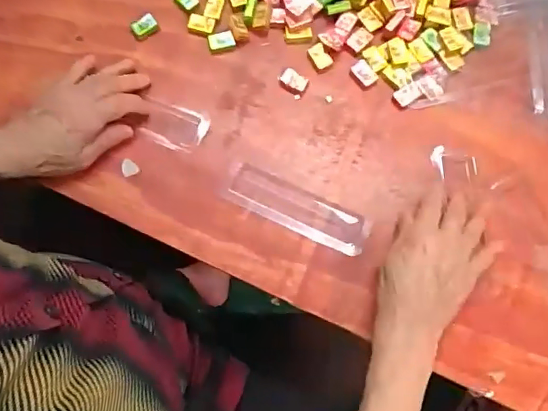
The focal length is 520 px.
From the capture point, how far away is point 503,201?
0.468 meters

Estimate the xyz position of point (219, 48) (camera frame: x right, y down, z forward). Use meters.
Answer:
(-0.054, -0.157, 0.518)

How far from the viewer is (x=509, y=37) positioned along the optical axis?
0.516 meters

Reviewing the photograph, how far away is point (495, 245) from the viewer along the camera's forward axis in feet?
1.502

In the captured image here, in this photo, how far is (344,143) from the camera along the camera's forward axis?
1.628ft

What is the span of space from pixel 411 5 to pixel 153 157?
298mm

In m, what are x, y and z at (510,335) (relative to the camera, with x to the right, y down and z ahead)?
(0.203, 0.111, 0.444)

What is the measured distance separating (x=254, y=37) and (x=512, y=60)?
256mm

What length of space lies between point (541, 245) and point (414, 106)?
0.563ft

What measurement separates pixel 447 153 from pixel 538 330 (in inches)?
6.81

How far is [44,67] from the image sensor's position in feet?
1.693

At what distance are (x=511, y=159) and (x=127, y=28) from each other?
1.297 ft

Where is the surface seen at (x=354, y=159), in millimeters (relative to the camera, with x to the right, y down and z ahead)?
(76, -44, 492)

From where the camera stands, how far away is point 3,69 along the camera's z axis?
1.714ft

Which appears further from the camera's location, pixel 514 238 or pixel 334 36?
pixel 334 36

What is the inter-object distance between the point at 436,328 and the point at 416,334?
16 mm

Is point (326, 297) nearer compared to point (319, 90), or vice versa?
point (326, 297)

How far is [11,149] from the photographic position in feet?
1.476

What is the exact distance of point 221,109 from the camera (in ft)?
1.653

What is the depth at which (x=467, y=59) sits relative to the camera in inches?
20.04

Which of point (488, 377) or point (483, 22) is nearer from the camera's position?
point (488, 377)
